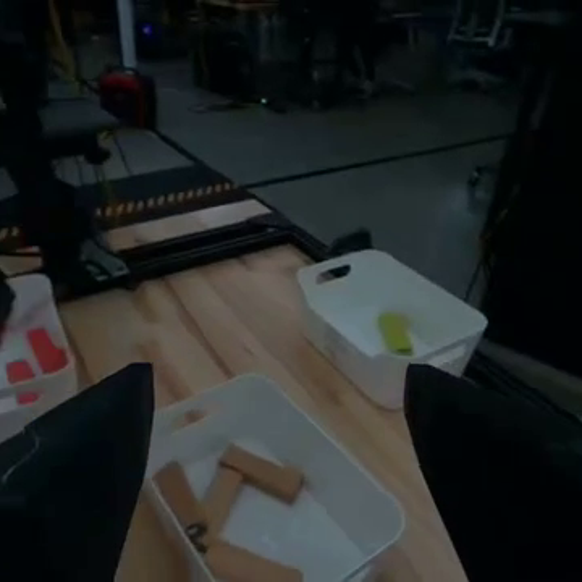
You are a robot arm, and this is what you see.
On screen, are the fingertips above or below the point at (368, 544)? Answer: above
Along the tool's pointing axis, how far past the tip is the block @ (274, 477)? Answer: approximately 0.28 m
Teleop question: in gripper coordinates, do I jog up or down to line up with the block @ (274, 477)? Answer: down
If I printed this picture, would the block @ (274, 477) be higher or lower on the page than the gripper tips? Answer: lower
